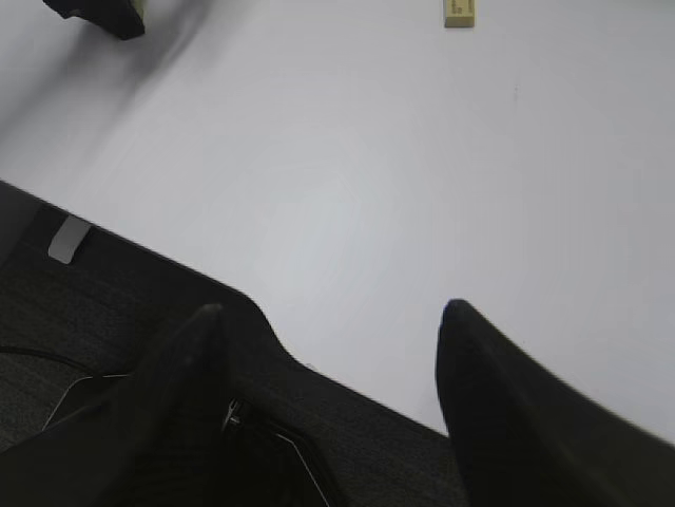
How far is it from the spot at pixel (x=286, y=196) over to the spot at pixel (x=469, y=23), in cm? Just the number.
19.3
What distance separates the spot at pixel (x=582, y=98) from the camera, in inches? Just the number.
14.5
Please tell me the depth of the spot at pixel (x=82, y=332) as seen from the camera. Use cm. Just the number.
102.2
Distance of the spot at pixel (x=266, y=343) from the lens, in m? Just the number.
0.990
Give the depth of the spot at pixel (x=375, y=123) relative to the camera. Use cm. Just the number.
37.3
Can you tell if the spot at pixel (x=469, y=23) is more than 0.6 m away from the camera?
No
